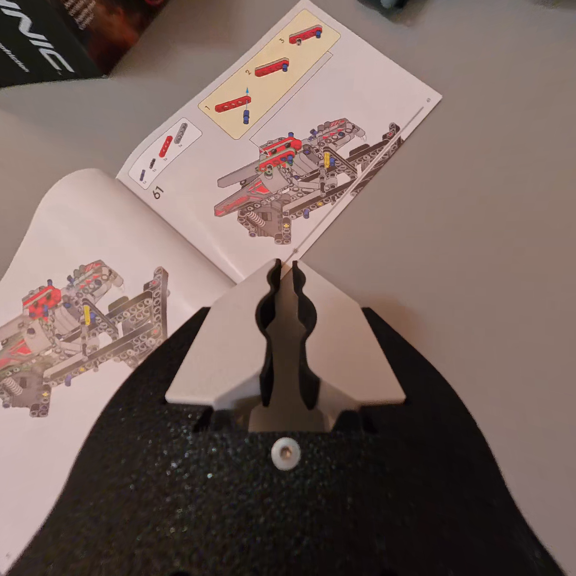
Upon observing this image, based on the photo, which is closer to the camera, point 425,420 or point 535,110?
point 425,420

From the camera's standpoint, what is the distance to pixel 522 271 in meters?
0.156

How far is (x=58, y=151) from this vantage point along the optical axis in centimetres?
16.2

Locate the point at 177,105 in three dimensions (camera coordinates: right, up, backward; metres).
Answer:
(-0.077, 0.127, -0.168)

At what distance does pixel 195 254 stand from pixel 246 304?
2.46 inches

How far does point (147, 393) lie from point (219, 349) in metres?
0.022

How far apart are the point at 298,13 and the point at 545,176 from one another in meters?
0.211

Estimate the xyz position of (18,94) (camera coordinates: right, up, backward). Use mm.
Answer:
(-186, 134, -167)

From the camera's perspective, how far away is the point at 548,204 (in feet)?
0.531

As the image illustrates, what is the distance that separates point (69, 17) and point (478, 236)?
0.279m

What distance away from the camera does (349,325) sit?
0.088 metres

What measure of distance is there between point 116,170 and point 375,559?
214 mm

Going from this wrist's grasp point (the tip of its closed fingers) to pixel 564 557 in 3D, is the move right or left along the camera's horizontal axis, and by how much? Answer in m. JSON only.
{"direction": "right", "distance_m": 0.153}

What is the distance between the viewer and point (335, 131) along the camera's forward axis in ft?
0.546

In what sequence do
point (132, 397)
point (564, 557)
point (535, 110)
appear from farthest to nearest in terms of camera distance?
point (535, 110) → point (564, 557) → point (132, 397)

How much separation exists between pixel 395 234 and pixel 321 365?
12.0 centimetres

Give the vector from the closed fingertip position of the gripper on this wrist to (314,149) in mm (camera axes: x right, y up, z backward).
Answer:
(18, 80, -12)

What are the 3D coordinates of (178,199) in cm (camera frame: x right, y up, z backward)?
(-6.7, 5.4, -14.9)

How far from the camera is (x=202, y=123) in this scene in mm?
161

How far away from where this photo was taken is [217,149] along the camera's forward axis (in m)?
0.156

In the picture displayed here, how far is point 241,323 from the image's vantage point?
0.089 meters

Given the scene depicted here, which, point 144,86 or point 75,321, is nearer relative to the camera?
point 75,321

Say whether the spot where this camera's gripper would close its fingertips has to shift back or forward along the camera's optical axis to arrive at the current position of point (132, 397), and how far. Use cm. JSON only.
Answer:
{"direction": "back", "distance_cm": 8.8}

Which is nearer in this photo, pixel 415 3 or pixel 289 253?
pixel 289 253

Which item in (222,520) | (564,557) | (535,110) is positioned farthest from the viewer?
(535,110)

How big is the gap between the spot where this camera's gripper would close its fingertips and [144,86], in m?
0.163

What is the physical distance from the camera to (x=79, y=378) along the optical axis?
141 millimetres
